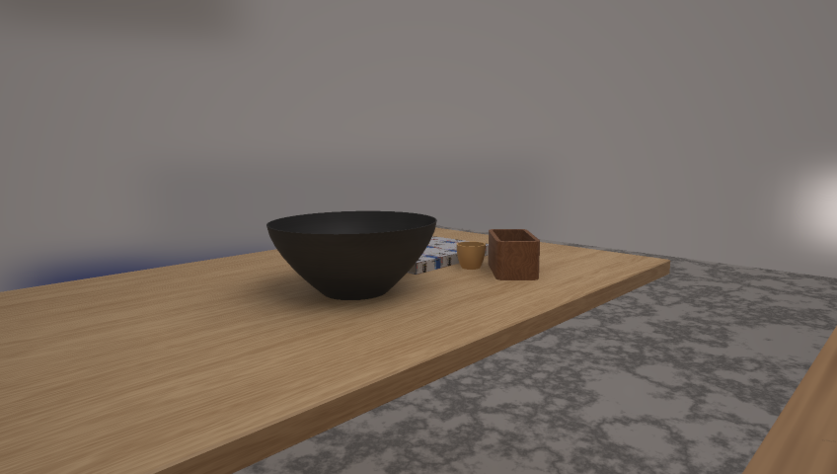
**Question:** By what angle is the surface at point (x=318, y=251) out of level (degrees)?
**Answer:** 66

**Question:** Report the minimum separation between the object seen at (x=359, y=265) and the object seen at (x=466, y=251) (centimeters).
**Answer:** 11.3

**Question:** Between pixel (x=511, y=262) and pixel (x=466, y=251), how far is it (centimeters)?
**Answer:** 10.3

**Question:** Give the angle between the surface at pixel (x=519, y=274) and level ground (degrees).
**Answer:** 90

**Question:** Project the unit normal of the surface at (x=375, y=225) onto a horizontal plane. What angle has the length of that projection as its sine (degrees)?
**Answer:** 66

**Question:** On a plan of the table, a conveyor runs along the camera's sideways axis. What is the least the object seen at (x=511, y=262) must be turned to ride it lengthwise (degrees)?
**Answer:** 89

